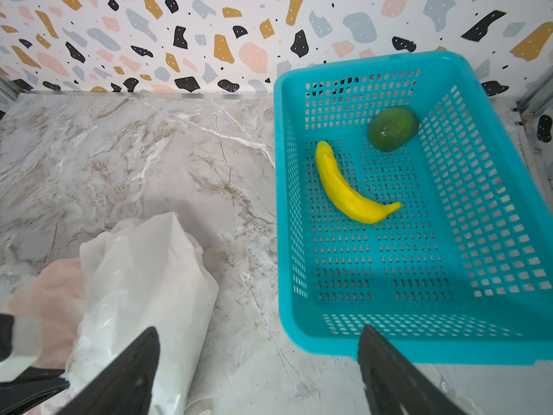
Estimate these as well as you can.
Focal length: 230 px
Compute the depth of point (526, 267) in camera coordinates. around 25 cm
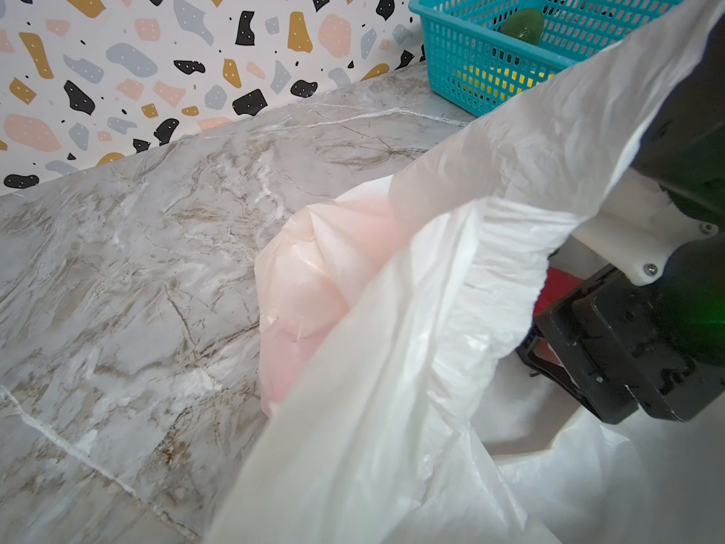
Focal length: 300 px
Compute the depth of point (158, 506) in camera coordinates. around 21 cm
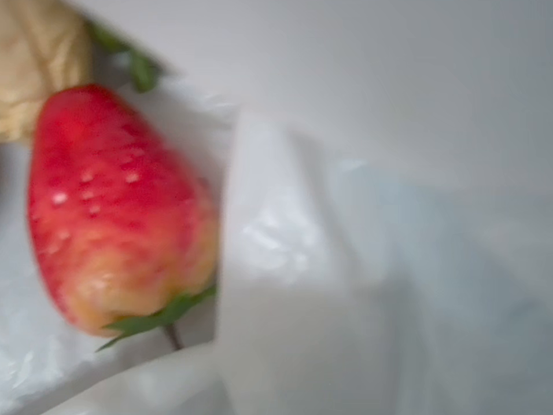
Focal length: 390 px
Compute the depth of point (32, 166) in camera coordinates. around 11 cm
